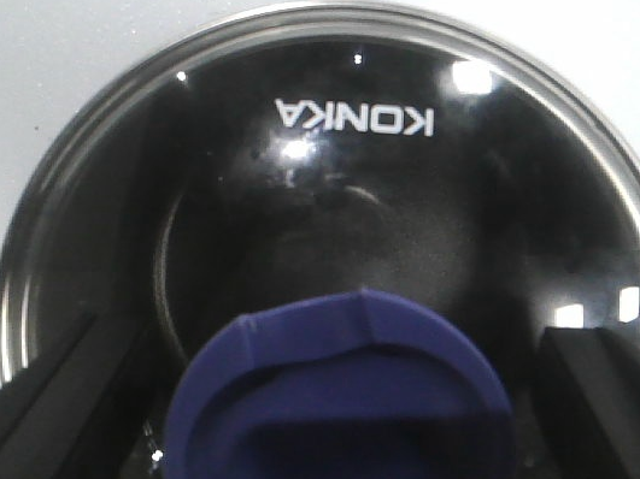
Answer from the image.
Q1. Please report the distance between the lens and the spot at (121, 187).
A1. about 15 centimetres

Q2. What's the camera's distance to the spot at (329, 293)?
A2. about 14 centimetres

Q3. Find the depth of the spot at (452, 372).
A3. about 10 centimetres

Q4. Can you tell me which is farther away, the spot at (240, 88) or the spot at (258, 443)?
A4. the spot at (240, 88)

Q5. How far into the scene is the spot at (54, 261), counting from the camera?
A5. about 15 centimetres

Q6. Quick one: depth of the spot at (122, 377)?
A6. about 9 centimetres

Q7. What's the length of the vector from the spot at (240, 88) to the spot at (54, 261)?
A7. about 6 centimetres

